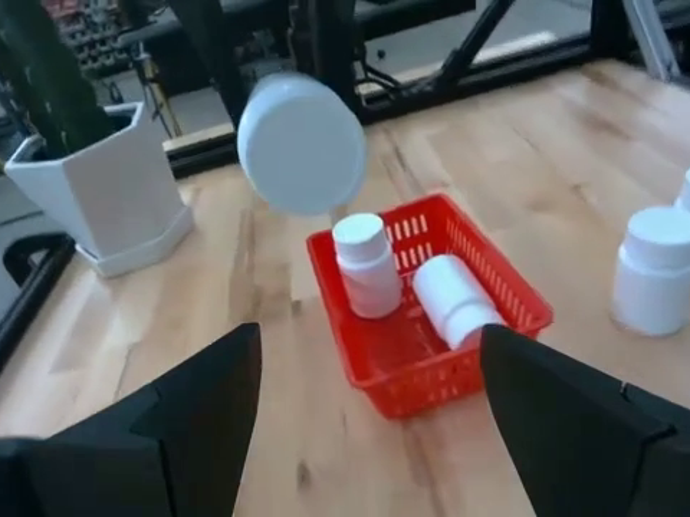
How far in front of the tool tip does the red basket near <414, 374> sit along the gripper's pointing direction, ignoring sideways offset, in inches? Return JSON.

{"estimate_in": 4.6}

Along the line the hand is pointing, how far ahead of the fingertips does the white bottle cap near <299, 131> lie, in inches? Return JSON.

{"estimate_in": 1.5}

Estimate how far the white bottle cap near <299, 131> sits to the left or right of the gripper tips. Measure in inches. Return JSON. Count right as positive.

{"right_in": -0.7}

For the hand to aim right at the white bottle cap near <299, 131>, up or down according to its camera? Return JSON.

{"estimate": "up"}

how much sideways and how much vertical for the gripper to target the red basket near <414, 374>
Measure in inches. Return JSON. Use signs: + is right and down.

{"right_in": 1.4, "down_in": 3.4}

